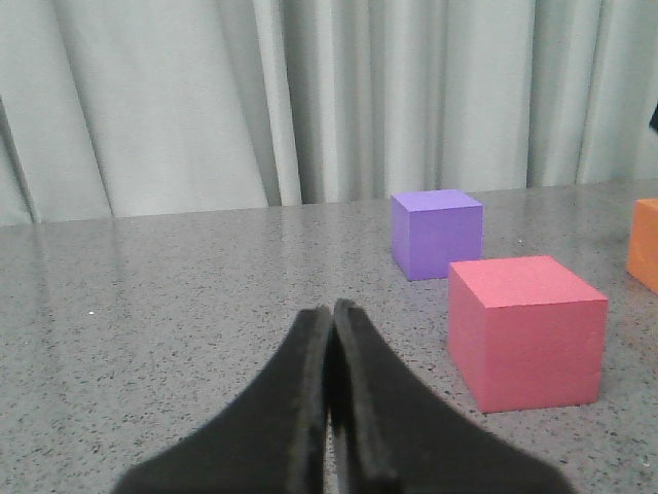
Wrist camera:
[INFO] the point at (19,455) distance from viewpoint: 24.3 cm
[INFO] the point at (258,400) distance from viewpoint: 7.3 cm
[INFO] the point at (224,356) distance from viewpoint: 31.7 cm
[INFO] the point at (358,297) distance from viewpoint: 38.7 cm
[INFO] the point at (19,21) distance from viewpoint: 56.3 cm
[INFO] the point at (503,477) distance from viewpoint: 5.4 cm
